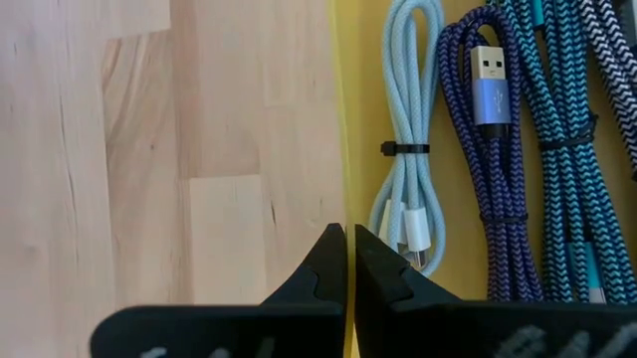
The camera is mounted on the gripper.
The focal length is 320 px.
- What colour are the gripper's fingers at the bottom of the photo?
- The gripper's fingers are black.
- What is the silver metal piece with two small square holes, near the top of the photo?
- A USB plug
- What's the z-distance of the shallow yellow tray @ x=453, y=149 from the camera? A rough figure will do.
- About 134 millimetres from the camera.
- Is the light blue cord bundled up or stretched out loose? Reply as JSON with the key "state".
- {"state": "bundled up"}
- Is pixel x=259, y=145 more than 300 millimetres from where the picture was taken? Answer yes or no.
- No.
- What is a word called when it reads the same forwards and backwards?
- A word that reads the same in both directions is called a palindrome.
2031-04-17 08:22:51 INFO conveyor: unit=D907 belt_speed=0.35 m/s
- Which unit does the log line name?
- D907
